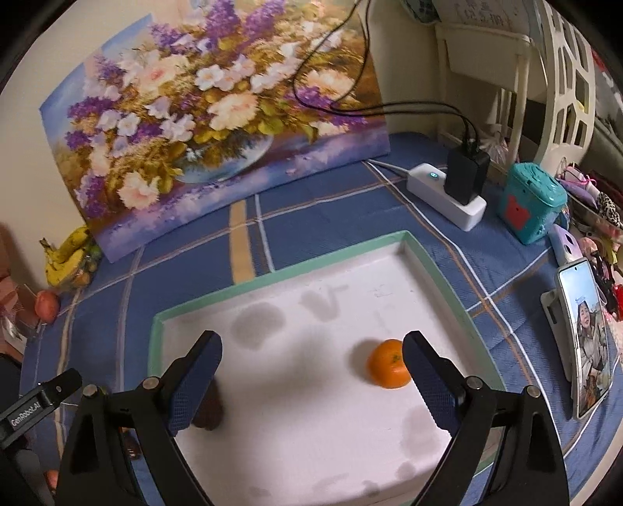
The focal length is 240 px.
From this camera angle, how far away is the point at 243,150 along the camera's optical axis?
325 millimetres

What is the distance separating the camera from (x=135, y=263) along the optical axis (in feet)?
1.11

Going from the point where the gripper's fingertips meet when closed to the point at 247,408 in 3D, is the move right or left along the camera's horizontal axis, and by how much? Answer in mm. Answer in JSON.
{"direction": "left", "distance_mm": 56}

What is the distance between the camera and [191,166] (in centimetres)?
31.6

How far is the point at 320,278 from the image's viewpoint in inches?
9.61

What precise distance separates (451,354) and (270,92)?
39.6cm

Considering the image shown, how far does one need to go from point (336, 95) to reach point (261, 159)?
158 mm

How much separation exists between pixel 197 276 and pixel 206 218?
12.7cm

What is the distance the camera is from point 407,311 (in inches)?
8.15

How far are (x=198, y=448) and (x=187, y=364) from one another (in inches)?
6.38

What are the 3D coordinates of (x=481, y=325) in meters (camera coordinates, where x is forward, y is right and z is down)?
(0.181, 0.163, 0.055)

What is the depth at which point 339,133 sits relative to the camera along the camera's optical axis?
0.34 meters

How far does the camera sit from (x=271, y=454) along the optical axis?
15.0 centimetres

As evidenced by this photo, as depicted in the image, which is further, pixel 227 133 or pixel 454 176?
pixel 227 133

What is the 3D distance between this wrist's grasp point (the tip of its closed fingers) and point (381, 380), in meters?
0.07

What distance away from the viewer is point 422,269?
219 millimetres

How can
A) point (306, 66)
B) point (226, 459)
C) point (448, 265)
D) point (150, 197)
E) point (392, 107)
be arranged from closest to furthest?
point (226, 459) → point (448, 265) → point (306, 66) → point (150, 197) → point (392, 107)

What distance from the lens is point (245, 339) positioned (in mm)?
221

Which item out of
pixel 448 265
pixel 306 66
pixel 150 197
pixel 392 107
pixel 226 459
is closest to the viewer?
pixel 226 459

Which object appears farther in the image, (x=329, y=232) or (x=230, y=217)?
(x=230, y=217)

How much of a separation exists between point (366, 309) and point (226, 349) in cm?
14.1

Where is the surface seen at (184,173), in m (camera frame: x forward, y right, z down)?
(0.319, -0.199, -0.149)

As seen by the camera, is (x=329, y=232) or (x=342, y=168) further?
(x=342, y=168)

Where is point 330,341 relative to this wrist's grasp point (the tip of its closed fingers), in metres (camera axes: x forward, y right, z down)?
(0.076, 0.017, 0.030)

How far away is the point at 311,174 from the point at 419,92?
12.62 inches

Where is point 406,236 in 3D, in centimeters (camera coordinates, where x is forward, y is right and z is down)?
(23.0, 9.8, -3.1)

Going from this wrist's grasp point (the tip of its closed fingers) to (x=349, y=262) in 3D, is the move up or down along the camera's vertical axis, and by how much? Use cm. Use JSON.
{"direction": "up", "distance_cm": 4.1}
